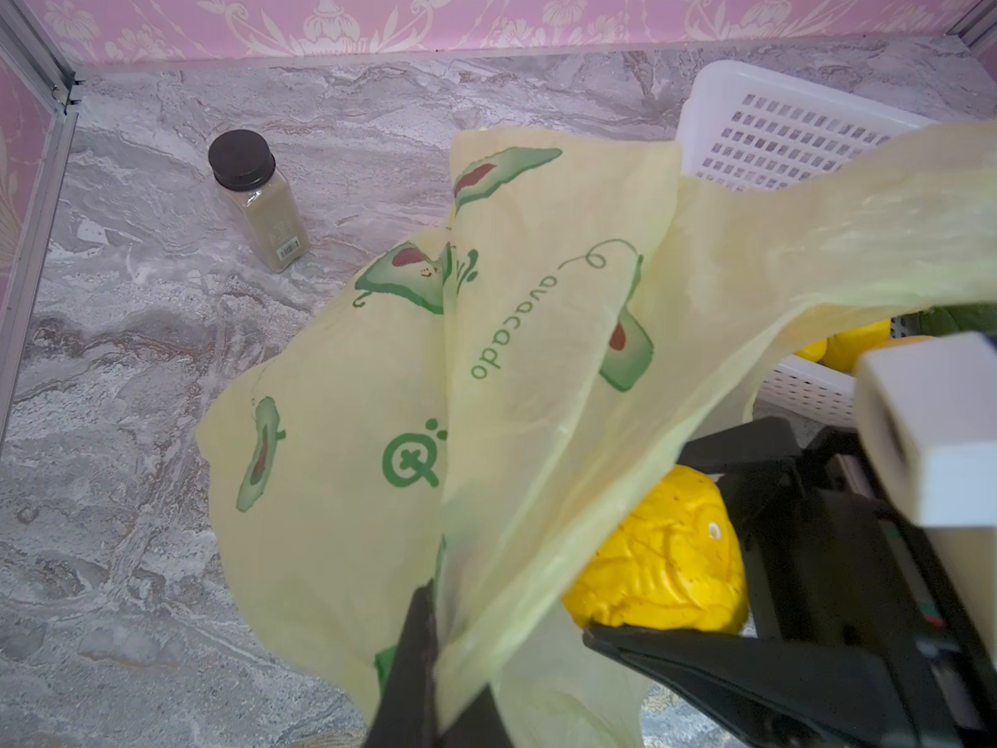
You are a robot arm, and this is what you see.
### How far does the yellow pepper at (665, 578) lie from the point of view of this shot in millimeters?
140

### Estimate the black cap at (241, 157)'s real width, not how big it looks in the image. [millimeters]
41

### How far away does the black cap at (241, 157) sit from the point where this was shot in millimeters?
298

